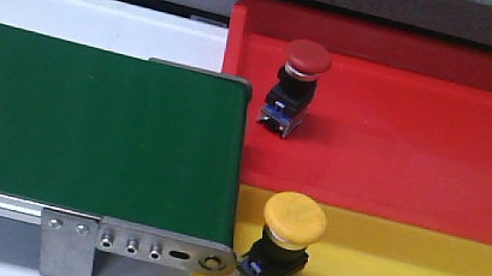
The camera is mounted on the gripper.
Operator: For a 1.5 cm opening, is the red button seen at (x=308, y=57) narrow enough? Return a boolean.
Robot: False
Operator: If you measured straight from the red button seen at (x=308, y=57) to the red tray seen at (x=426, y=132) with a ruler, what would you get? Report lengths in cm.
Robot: Close to 16.1 cm.
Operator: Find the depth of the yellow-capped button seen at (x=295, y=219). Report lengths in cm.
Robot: That's 34.7 cm.
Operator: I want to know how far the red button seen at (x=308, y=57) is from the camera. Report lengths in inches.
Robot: Approximately 18.0 in.
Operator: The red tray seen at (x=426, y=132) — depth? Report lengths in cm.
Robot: Around 54.1 cm.
